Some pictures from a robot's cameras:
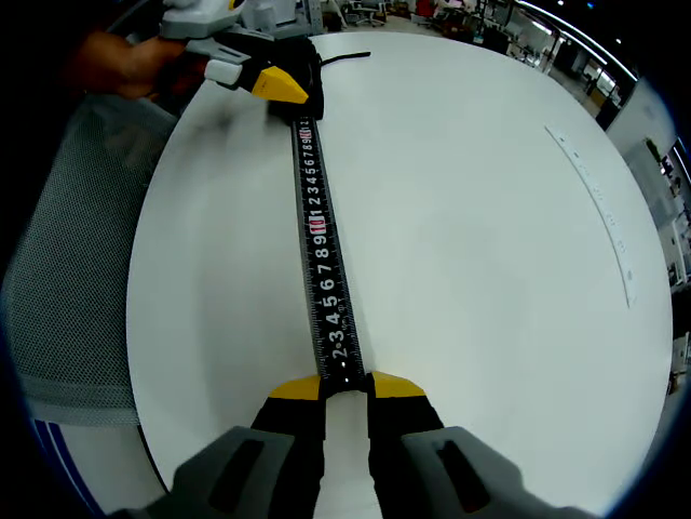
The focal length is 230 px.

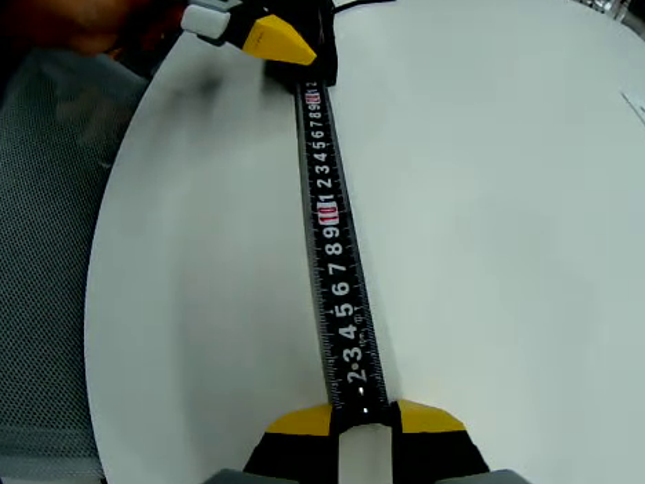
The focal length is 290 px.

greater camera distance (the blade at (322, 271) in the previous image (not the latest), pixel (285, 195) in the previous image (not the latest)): Pixel (285, 195) in the previous image (not the latest)
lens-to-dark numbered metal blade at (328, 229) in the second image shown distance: 140 millimeters
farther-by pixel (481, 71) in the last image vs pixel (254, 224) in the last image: 29 millimeters
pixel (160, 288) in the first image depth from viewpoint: 145 millimeters
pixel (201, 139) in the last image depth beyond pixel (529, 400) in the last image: 110 millimeters
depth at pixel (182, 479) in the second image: 113 millimeters
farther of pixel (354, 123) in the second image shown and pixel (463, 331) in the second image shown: Pixel (354, 123) in the second image shown
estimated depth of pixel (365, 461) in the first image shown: 105 millimeters
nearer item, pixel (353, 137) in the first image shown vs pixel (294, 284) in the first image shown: Pixel (294, 284) in the first image shown
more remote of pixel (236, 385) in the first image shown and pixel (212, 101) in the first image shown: Pixel (212, 101) in the first image shown
